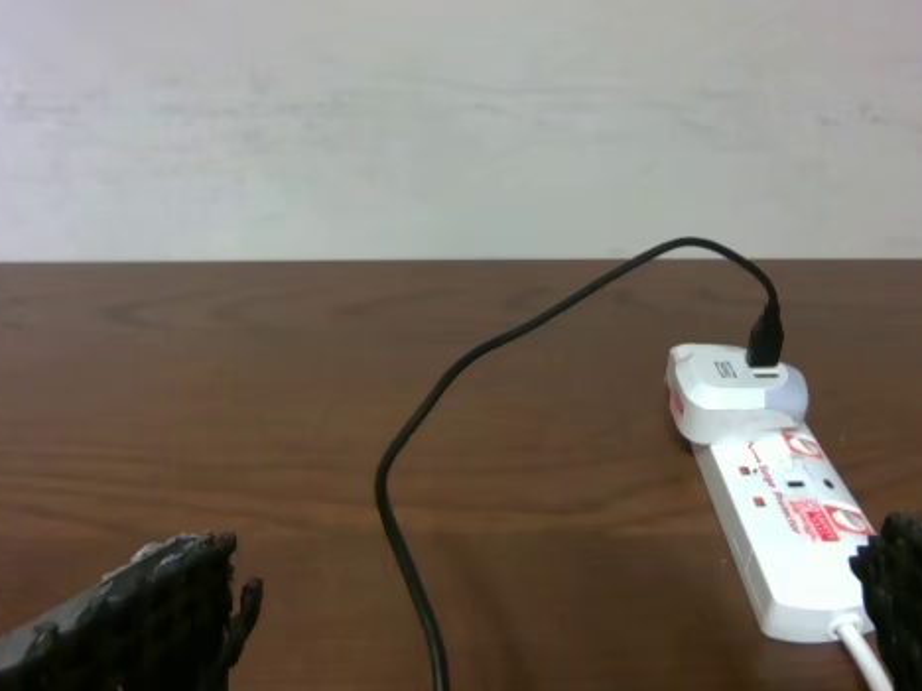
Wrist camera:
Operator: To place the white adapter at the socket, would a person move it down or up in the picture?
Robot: Down
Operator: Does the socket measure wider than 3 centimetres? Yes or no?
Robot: Yes
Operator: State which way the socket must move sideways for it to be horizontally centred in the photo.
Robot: Left
